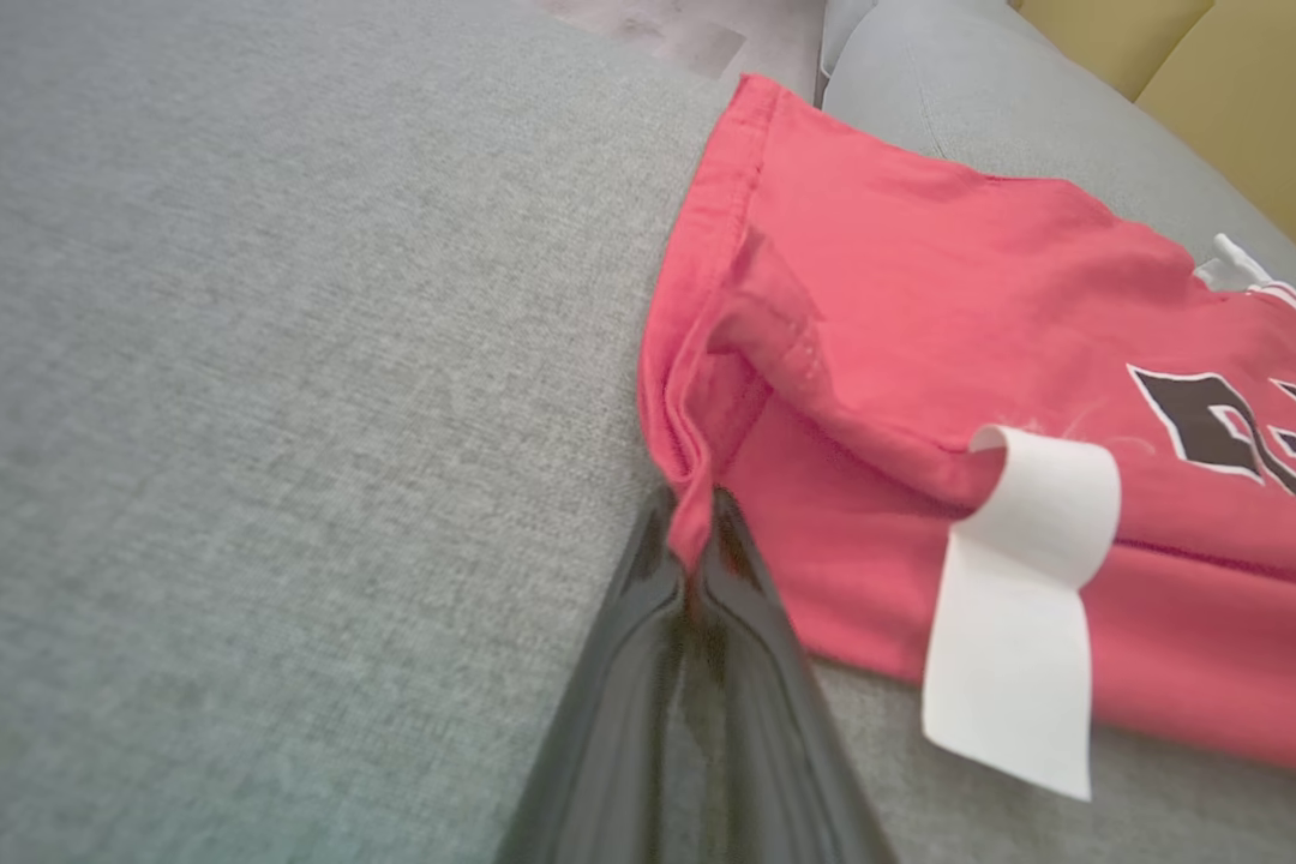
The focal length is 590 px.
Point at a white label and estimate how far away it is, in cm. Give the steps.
Position in the image: (1019, 599)
Edge pixels: (1003, 772), (1037, 435)
Apparent size = sqrt((1037 - 1003)^2 + (772 - 435)^2) = 339 px
Actual size ≈ 5.5 cm
Distance from the camera = focal length * actual size / apparent size = 590 * 5.5 / 339 = 9.6 cm
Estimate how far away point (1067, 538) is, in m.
0.099
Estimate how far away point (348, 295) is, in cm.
10.9
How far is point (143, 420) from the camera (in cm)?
8.4
